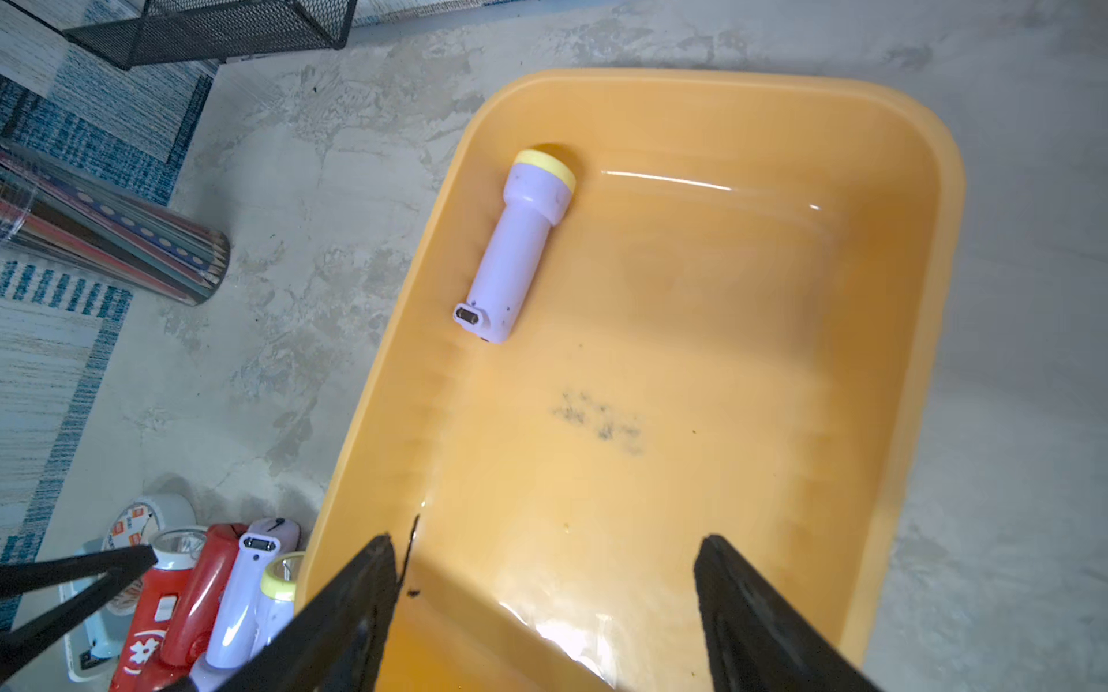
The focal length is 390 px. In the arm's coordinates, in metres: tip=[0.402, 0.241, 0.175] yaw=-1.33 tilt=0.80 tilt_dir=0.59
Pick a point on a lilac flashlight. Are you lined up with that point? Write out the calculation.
Lilac flashlight: at (540, 185)
Going straight down, the gripper lands at: (634, 504)
Offset right in the picture ~ -0.046 m
Offset up in the picture ~ 0.186 m
Picture right, in the arm's axes = (cos(yaw), sin(yaw)) = (cos(-1.33), sin(-1.33)) = (0.238, -0.971)
Picture up, in the arm's axes = (-sin(yaw), cos(yaw)) = (0.971, 0.238)
Move = offset right * picture right + offset up * picture up = -0.046 * (0.238, -0.971) + 0.186 * (0.971, 0.238) = (0.170, 0.089) m
New position = tip + move = (0.402, 0.241) + (0.170, 0.089) = (0.572, 0.330) m
Distance to move = sqrt(0.170**2 + 0.089**2) = 0.192 m
Lined up (within 0.02 m)? 0.192 >= 0.02, so no
